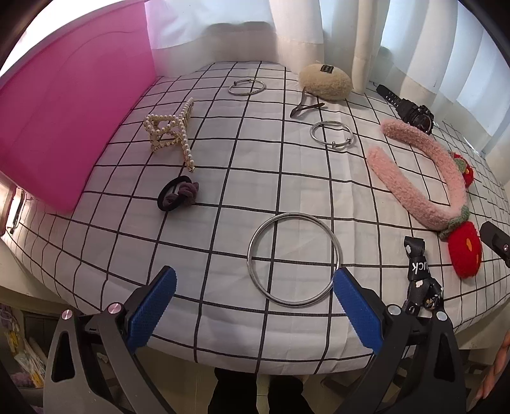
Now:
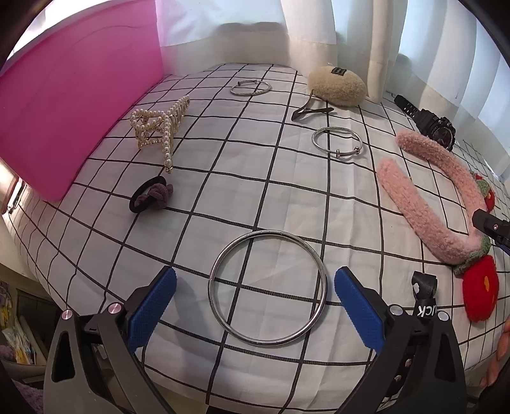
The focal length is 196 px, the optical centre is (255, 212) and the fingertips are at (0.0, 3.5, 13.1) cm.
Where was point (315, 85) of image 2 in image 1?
[306, 82]
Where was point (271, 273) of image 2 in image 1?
[296, 247]
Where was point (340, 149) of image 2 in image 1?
[335, 141]
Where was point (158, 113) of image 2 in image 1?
[169, 117]
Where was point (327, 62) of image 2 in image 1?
[316, 60]
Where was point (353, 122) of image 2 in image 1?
[342, 115]
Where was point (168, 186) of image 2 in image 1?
[195, 183]
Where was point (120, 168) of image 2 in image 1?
[136, 172]
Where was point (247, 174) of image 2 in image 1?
[262, 168]
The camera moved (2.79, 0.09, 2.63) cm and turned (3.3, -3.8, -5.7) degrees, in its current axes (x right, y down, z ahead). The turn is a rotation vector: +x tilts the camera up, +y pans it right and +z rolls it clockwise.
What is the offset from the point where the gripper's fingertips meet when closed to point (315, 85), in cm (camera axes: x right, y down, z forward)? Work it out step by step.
In image 1: (306, 82)
Lens distortion: significant, but it mostly cancels in the depth
Corrected for the turn = (306, 82) rotated by (-3.3, 3.8, 5.7) degrees = (330, 101)
Disparity in y = 101 - 85 = 16 px
Pixels from centre = 101 - 212 = -111 px
Depth = (focal length × move down - pixels from centre × move ahead) / disparity = (196 × 0.09 - (-111) × 2.63) / 16 = (17.64 - (-291.93)) / 16 = 309.57 / 16 = 19.3 cm
Right of the camera ≈ 7.3 cm
Down from the camera ≈ -15.5 cm
Offset = (right, down, depth) - fingertips = (7.3, -15.5, 19.3) - (0.0, 3.5, 13.1) = (7.3, -19.0, 6.2) cm
Between the fingers? no
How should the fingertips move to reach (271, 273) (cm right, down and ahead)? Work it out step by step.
In image 1: (296, 247)
Lens distortion: small
Corrected for the turn = (296, 247) rotated by (-3.3, 3.8, 5.7) degrees = (306, 264)
Disparity in x = 306 - 271 = 35 px
Pixels from centre = 306 - 255 = 51 px
Depth = (focal length × move right - pixels from centre × move ahead) / disparity = (196 × 2.79 - 51 × 2.63) / 35 = (546.84 - 134.13) / 35 = 412.71 / 35 = 11.8 cm
Right of the camera = (x - centre x) × depth / focal length = (271 - 255) × 11.8 / 196 = 1.0 cm
Down from the camera = (y - centre y) × depth / focal length = (273 - 212) × 11.8 / 196 = 3.7 cm
Offset = (right, down, depth) - fingertips = (1.0, 3.7, 11.8) - (0.0, 3.5, 13.1) = (1.0, 0.2, -1.3) cm
Between the fingers? yes
